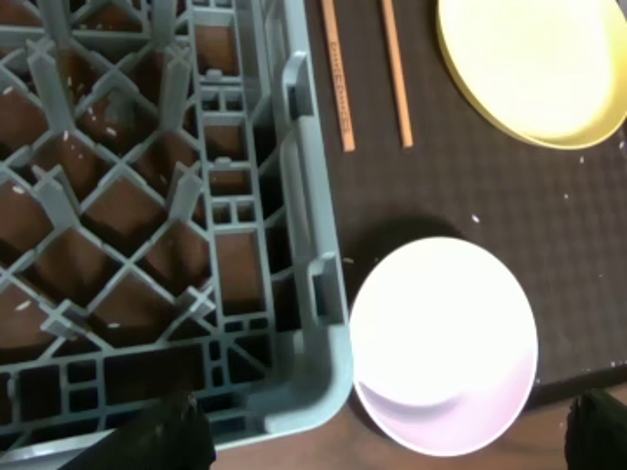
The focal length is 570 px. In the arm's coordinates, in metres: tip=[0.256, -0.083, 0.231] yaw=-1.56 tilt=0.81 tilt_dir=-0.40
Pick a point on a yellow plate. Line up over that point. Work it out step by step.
Yellow plate: at (533, 26)
Spot straight below the gripper: (205, 388)
Offset right in the picture ≈ 0.222 m
Offset up in the picture ≈ 0.275 m
Picture right, in the arm's axes = (cos(yaw), sin(yaw)) = (cos(-1.56), sin(-1.56)) = (0.011, -1.000)
Picture up, in the arm's axes = (-sin(yaw), cos(yaw)) = (1.000, 0.011)
Move = offset right × picture right + offset up × picture up = 0.222 × (0.011, -1.000) + 0.275 × (1.000, 0.011) = (0.277, -0.219) m
Goal = tip + move = (0.256, -0.083) + (0.277, -0.219) = (0.533, -0.302) m
Length of the move = √(0.277² + (-0.219)²) = 0.353 m
Lined up already (within 0.02 m)? 0.353 ≥ 0.02, so no
